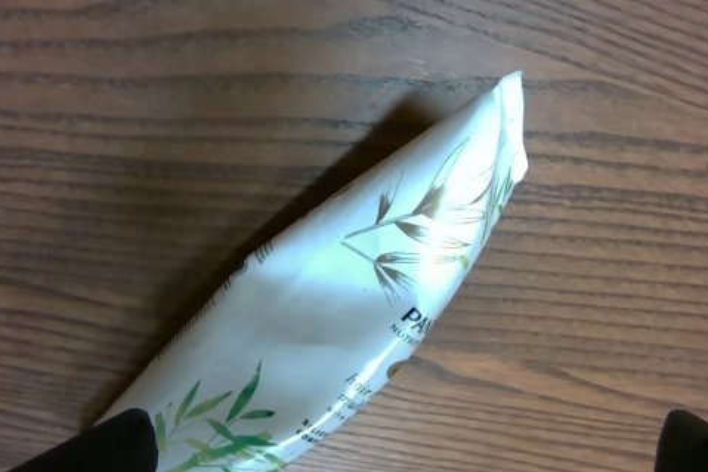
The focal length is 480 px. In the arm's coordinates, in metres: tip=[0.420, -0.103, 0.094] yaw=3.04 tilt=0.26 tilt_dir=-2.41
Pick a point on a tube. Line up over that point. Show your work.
Tube: at (302, 335)
Spot straight below the gripper: (365, 337)
Error right in the picture ≈ -0.018 m
Error up in the picture ≈ -0.001 m
Picture right, in the arm's axes = (cos(yaw), sin(yaw)) = (cos(3.04), sin(3.04)) = (-0.995, 0.101)
Picture up, in the arm's axes = (-sin(yaw), cos(yaw)) = (-0.101, -0.995)
Move = error right × picture right + error up × picture up = -0.018 × (-0.995, 0.101) + (-0.001) × (-0.101, -0.995) = (0.018, -0.001) m
Goal = tip + move = (0.420, -0.103) + (0.018, -0.001) = (0.438, -0.104) m
Length of the move = √(0.018² + (-0.001)²) = 0.018 m
Lined up to begin with (within 0.02 m)? 0.018 < 0.02, so yes
